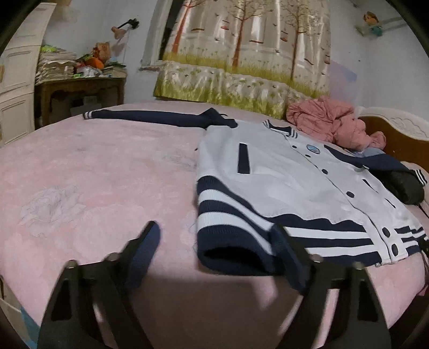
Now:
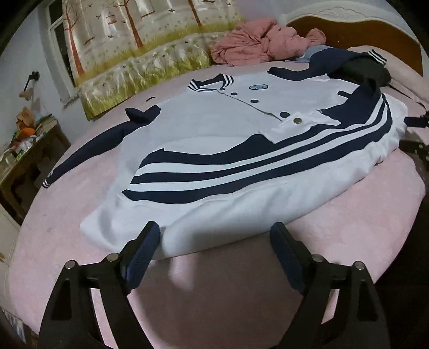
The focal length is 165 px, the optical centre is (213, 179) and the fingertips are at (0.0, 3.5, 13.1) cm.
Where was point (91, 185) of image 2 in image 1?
[157, 145]
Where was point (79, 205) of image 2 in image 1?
[134, 152]
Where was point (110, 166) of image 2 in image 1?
[185, 143]
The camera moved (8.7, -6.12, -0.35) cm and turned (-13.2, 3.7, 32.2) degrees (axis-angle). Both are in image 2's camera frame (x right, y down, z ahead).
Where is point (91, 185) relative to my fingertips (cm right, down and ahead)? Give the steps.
Same point in image 1: (157, 145)
Lens distortion: large, but it has little effect on this depth
Without the rotation = (157, 145) rotated by (13.2, -3.7, -32.2) degrees = (121, 146)
Disparity in y = 146 - 185 = -39 px
Pixels from centre = 146 - 179 = -33 px
Depth = (focal length · move down - pixels from centre · move ahead) / disparity = (165 · (-6.12) - (-33) · (-0.35)) / (-39) = (-1009.8 - 11.55) / (-39) = -1021.35 / (-39) = 26.2 cm
Right of the camera ≈ -24.2 cm
Down from the camera ≈ 1.2 cm
Offset = (right, down, depth) - fingertips = (-24.2, 1.2, 26.2) - (0.0, 3.5, 13.1) = (-24.2, -2.3, 13.1) cm
Is that point where the fingertips would close? no
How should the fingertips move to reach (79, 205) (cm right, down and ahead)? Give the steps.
Same point in image 1: (134, 152)
Lens distortion: too large to triangulate
Estimated depth ≈ 21.7 cm
Right of the camera ≈ -23.7 cm
Down from the camera ≈ 4.6 cm
Offset = (right, down, depth) - fingertips = (-23.7, 4.6, 21.7) - (0.0, 3.5, 13.1) = (-23.7, 1.1, 8.6) cm
Is that point where the fingertips would close? no
